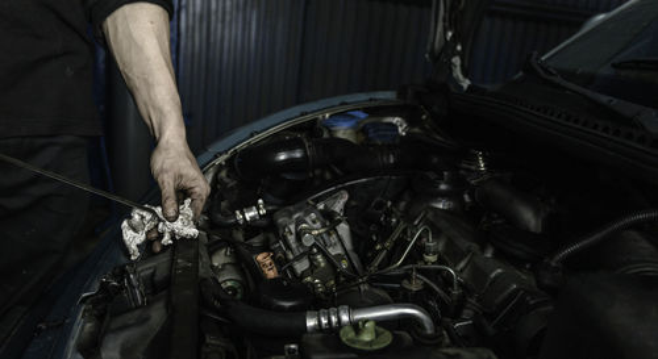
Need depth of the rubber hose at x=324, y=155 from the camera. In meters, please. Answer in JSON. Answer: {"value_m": 1.29}
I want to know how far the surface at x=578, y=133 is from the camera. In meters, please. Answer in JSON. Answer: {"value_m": 1.04}
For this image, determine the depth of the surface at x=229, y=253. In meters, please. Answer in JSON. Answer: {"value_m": 1.17}
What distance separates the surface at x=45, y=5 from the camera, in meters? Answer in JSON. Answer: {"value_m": 1.21}
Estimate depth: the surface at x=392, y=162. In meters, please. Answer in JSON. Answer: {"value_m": 1.34}
